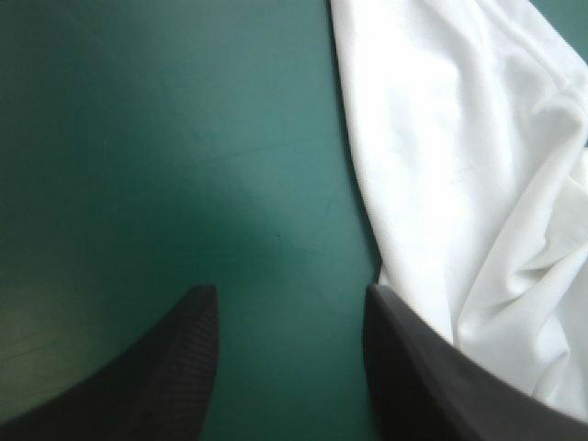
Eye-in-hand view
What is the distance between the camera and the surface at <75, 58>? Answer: 9.0 inches
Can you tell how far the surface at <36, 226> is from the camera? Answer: 9.0 inches
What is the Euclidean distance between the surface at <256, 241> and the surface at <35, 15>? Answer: 6.2 inches
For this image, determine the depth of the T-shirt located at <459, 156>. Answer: 10.1 inches
